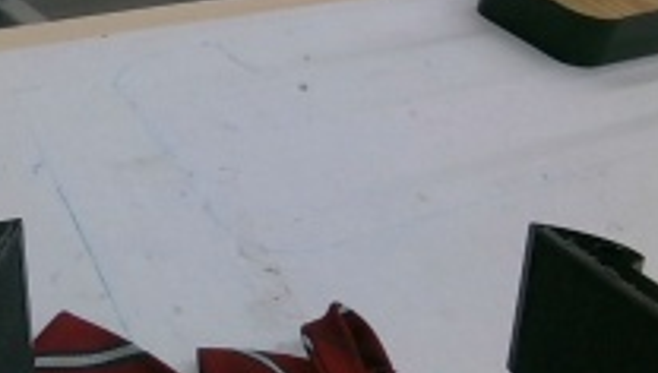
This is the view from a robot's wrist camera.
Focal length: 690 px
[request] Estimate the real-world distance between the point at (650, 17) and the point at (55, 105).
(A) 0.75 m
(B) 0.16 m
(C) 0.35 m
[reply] C
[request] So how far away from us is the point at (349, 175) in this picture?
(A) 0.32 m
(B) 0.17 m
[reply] A
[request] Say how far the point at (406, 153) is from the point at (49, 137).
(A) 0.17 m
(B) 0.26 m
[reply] A
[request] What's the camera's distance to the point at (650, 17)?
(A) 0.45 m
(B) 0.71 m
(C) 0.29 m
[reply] A
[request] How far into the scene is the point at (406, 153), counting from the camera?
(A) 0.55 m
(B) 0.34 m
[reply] B
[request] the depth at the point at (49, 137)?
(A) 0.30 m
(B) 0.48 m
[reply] A
